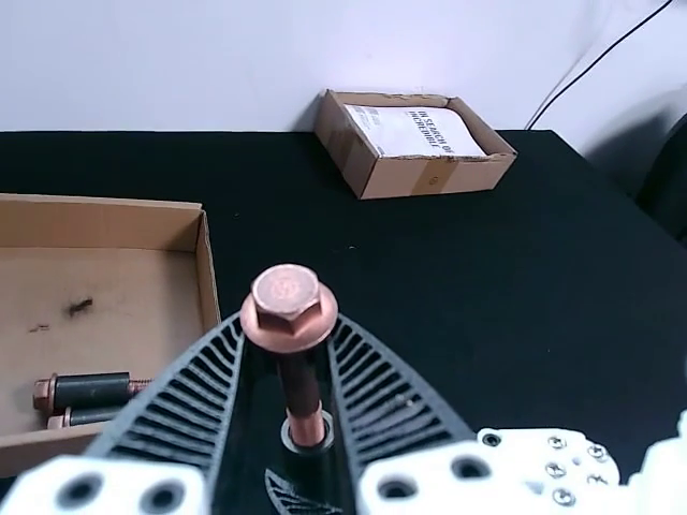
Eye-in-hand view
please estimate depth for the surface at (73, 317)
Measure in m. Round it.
0.37 meters or so.
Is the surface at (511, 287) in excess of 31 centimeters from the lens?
yes
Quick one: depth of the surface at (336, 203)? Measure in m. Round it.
0.55 meters or so.
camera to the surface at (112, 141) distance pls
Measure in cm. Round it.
Its depth is about 52 centimeters.
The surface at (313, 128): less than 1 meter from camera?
yes
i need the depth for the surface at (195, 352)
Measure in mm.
Looks like 104 millimeters.
